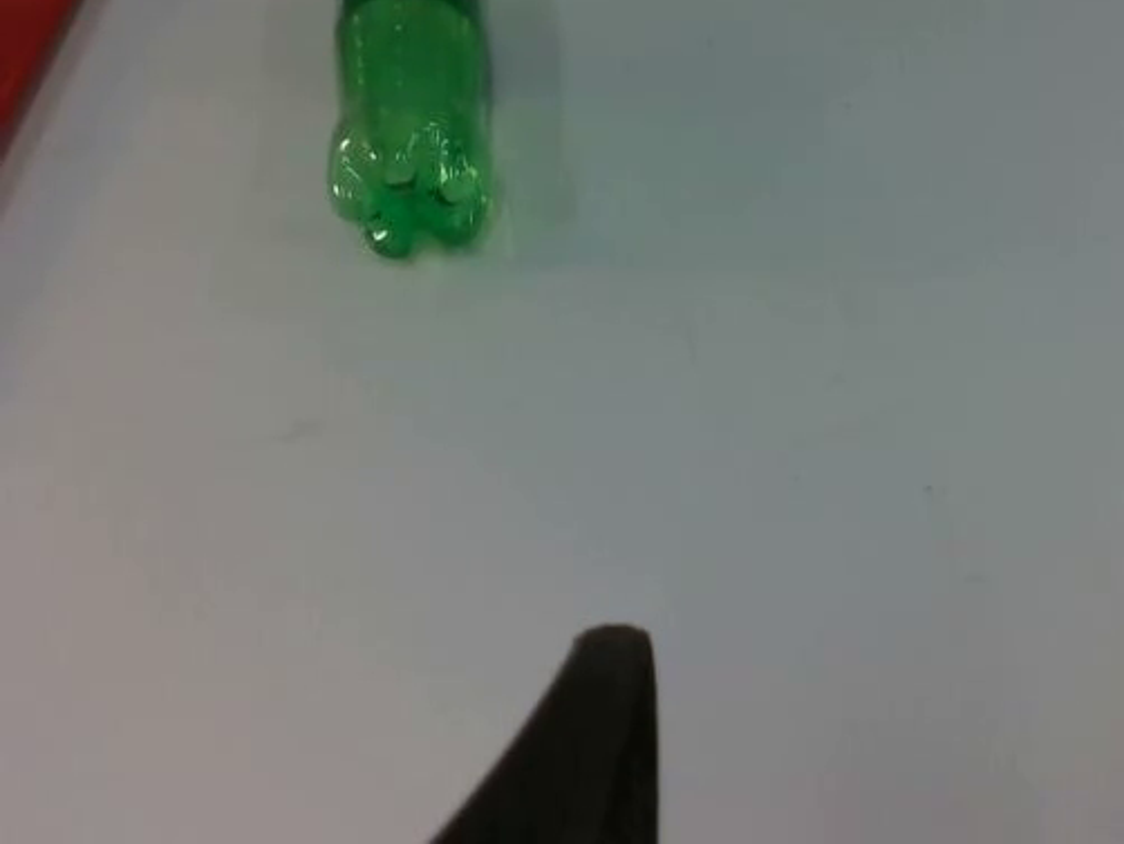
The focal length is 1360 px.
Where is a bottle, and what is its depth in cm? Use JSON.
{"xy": [410, 162], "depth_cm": 51.4}
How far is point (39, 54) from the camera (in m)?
0.628
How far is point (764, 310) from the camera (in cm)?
52.3
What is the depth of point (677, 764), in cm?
40.9
